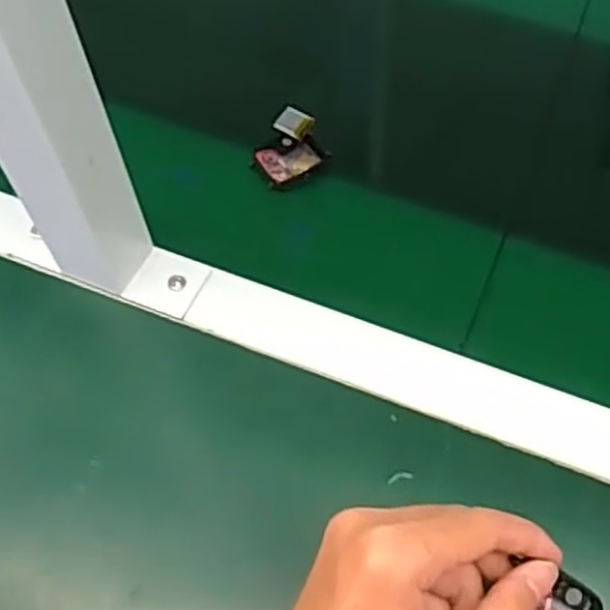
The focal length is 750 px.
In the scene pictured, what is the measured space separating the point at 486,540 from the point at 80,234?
25.5 cm

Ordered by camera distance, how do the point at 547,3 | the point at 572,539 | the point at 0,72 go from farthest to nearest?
1. the point at 547,3
2. the point at 572,539
3. the point at 0,72

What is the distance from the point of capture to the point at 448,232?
1.557ft

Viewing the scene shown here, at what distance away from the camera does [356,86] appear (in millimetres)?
874

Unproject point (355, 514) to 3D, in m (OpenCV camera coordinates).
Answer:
(0.020, 0.083, 0.298)

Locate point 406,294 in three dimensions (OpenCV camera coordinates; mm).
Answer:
(62, -7, 457)

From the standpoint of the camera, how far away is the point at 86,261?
0.429 metres

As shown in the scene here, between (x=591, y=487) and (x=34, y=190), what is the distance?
1.042 feet

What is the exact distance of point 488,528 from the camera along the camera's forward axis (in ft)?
0.960

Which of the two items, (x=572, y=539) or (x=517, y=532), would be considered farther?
(x=572, y=539)

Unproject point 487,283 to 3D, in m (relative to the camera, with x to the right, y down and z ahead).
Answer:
(0.112, -0.013, 0.453)

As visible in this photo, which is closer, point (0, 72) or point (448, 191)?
point (0, 72)

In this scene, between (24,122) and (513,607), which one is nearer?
(513,607)

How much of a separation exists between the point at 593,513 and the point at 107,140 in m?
0.309

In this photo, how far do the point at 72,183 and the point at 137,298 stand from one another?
9.6 cm

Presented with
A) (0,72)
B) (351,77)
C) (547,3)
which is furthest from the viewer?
(351,77)

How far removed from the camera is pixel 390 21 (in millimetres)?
815

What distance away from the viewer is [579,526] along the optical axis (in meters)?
0.375

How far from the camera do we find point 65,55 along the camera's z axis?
0.330 meters

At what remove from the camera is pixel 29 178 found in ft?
1.210

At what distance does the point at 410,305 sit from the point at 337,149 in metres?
0.523

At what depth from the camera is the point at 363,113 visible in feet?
2.950

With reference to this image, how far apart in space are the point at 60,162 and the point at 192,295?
122 mm
